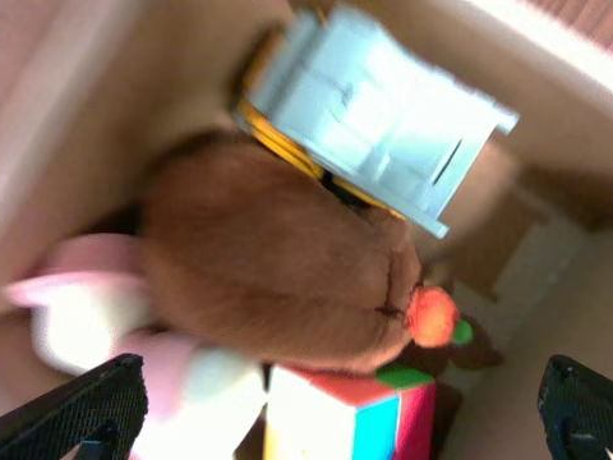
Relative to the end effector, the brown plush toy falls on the left.
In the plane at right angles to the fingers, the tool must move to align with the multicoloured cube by 0.003 m right and 0.051 m down.
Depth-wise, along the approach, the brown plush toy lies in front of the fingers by 0.045 m.
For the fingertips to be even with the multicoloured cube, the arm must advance 0.031 m.
